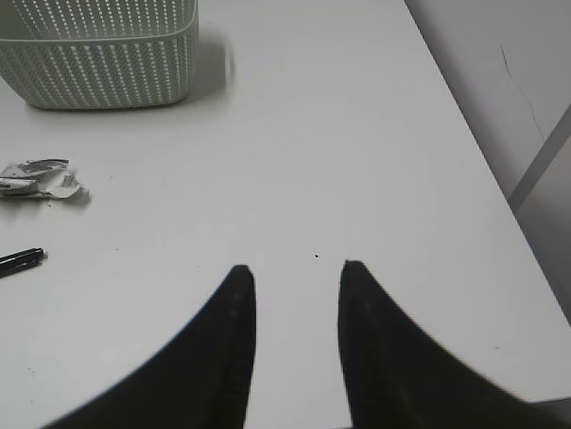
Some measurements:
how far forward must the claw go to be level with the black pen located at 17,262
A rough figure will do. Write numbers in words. two hundred twenty-two millimetres
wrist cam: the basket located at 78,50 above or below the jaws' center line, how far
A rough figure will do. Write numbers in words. twenty-four millimetres up
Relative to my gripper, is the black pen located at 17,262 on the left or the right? left
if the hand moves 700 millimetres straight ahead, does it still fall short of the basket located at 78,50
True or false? false
